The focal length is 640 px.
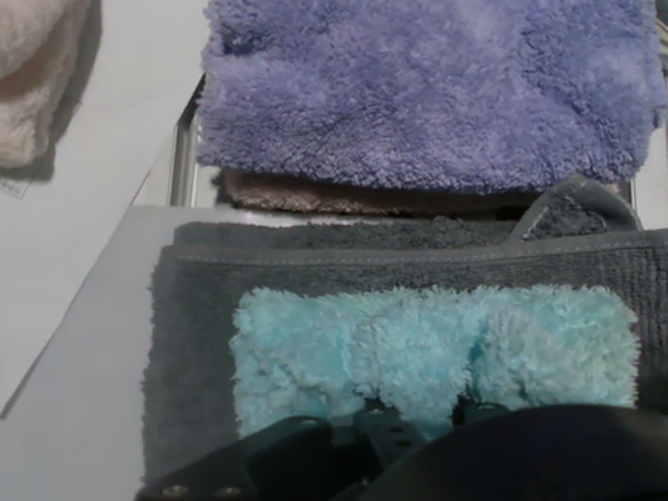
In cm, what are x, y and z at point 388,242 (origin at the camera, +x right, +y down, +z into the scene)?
(2.2, -0.3, 25.6)

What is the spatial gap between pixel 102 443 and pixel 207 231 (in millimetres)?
101

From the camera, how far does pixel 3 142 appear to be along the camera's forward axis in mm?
255

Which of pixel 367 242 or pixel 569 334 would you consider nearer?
pixel 569 334

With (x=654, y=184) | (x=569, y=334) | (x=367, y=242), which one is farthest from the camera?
(x=654, y=184)

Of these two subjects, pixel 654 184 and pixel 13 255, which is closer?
pixel 13 255

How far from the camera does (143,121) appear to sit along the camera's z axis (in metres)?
0.293

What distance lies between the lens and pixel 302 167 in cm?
24.1

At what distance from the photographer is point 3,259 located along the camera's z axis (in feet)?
0.907

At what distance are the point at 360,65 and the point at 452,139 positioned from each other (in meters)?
0.043

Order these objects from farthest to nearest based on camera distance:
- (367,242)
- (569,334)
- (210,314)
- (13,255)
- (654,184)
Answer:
(654,184)
(13,255)
(367,242)
(210,314)
(569,334)

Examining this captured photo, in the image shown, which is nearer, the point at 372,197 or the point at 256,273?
the point at 256,273

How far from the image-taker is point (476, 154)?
0.239 m

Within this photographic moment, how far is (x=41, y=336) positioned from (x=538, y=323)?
0.690ft

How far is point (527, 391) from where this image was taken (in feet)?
0.501

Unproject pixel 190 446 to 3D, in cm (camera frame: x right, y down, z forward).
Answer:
(-5.1, 7.0, 22.6)

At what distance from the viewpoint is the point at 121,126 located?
11.47 inches

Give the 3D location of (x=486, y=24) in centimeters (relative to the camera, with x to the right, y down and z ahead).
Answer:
(5.5, -8.1, 23.5)

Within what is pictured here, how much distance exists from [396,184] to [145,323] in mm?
124

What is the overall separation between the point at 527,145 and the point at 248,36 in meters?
0.107

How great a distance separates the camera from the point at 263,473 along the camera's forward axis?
113mm

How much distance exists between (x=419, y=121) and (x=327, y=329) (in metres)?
0.103

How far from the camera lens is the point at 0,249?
0.277 metres
